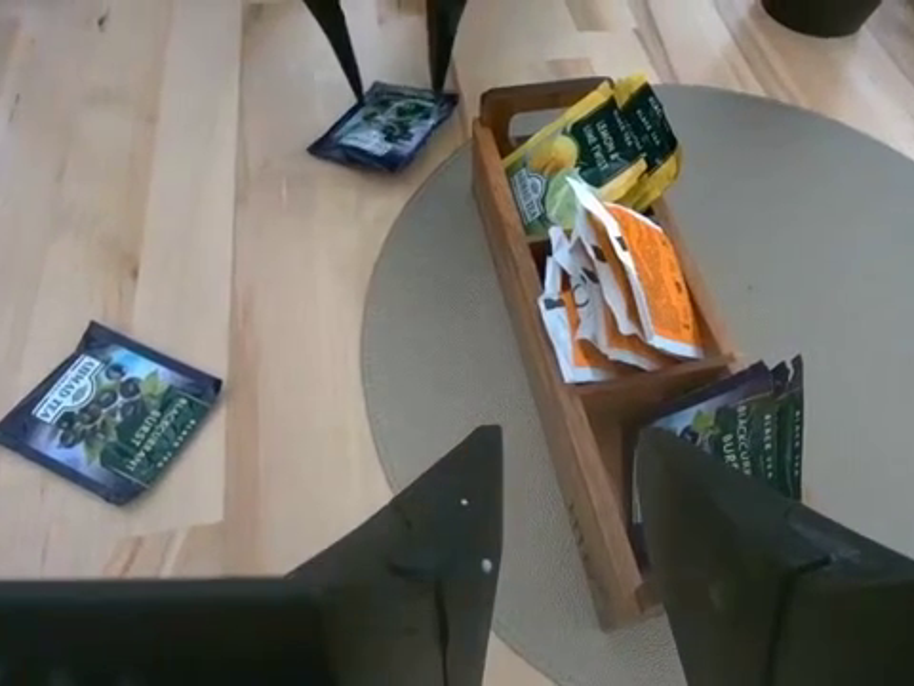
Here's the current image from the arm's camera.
In gripper-forward terms, how far away is the wooden tray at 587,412 from the tips? [inches] Digits only.
Answer:
5.1
How far must the end effector move forward until its tips are level with the dark tea sachet at 109,418? [inches] Digits only.
Answer:
5.7
Left or right of the gripper: the dark tea sachet at 109,418?
Answer:
left
how much left or right till im lined up with the wooden tray
[inches] Digits only. Count right as positive.
Answer:
0.6
